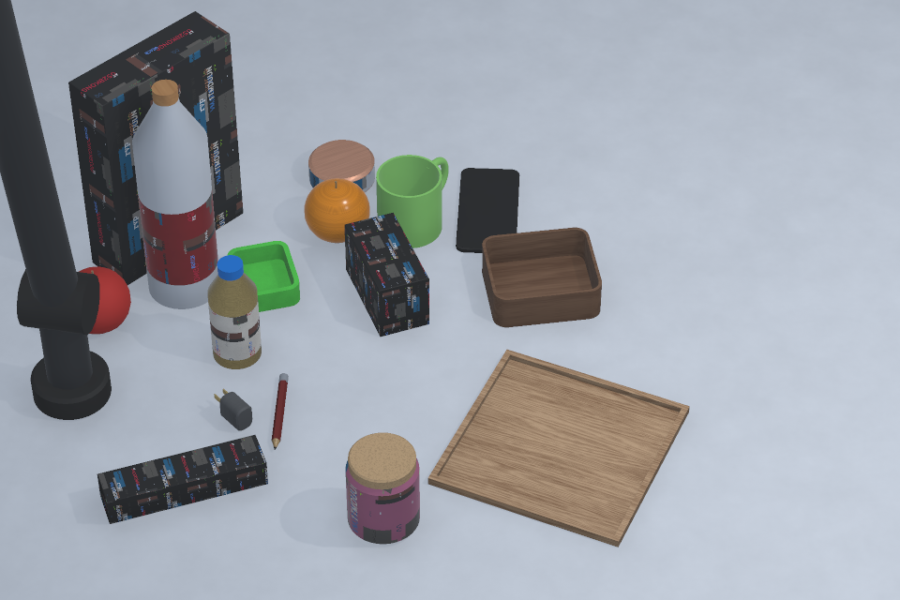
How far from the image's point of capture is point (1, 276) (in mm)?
3104

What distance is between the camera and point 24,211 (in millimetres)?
2683

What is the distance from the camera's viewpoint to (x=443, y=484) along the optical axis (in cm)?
284.0

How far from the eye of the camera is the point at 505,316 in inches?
119.09

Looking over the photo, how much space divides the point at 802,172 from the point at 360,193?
58.4 centimetres

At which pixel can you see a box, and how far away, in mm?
[120, 114], 2921 mm

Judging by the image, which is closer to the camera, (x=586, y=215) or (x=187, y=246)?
(x=187, y=246)

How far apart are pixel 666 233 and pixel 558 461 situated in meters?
0.421

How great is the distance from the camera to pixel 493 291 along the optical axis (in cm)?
301.7

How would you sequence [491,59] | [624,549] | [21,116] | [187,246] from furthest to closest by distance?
[491,59] → [187,246] → [624,549] → [21,116]

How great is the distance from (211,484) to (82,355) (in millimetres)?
223

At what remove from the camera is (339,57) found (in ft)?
11.227

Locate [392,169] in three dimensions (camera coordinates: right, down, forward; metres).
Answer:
(-0.072, -0.164, 3.146)

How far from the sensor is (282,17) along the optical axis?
3488 mm

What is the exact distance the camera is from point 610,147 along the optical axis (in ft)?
10.772

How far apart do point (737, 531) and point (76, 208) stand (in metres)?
0.967

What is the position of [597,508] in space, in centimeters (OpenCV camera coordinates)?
(16.6, 23.5, 282.1)

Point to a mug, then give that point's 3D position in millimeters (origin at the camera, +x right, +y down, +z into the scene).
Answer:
[412,195], at (-47, -133, 3184)

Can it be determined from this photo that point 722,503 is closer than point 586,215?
Yes
